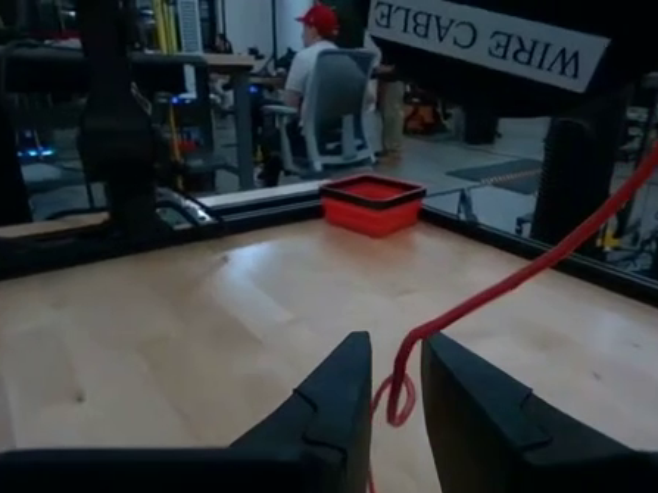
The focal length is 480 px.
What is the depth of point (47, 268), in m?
0.493
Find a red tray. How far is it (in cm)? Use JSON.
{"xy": [370, 200], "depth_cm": 60.5}
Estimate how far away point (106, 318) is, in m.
0.412
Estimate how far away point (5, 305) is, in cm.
42.7
